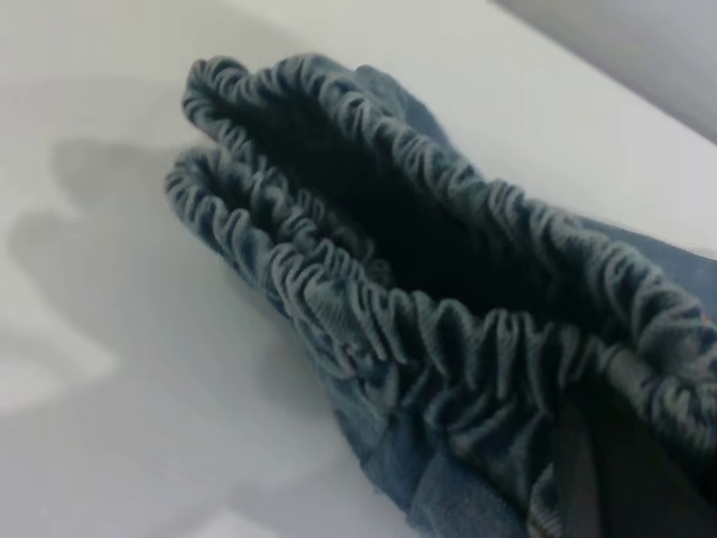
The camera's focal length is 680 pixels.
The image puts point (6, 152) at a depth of 18.6cm.
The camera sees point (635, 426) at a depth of 10.9cm.
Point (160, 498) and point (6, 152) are 10.3cm apart.
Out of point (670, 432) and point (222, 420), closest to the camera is point (670, 432).
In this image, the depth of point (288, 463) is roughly 21.5cm.
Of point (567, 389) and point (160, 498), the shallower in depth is point (567, 389).
